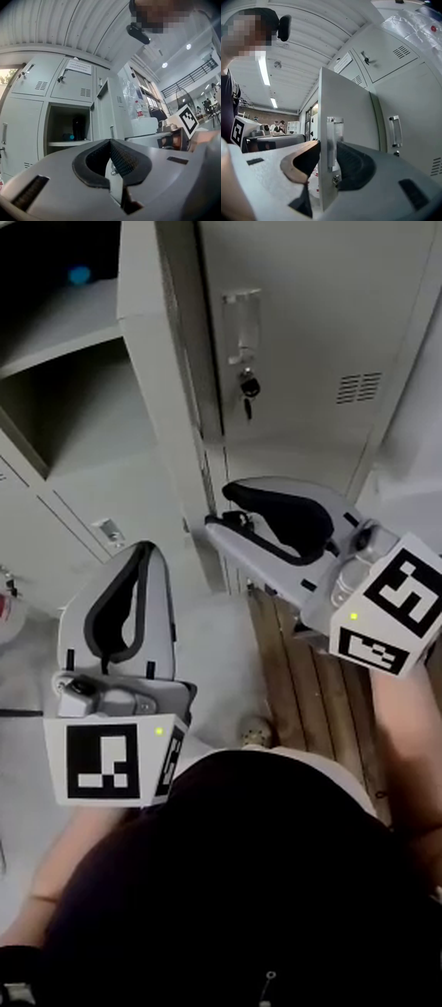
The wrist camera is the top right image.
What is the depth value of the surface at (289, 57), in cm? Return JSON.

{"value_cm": 118.2}

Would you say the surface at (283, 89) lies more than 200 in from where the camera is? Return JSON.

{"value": false}

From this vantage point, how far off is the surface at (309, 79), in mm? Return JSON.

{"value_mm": 2065}

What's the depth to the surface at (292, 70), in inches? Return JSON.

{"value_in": 62.4}

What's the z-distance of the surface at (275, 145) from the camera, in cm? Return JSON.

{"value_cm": 8.9}

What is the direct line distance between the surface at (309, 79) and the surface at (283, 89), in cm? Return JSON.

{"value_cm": 130.8}

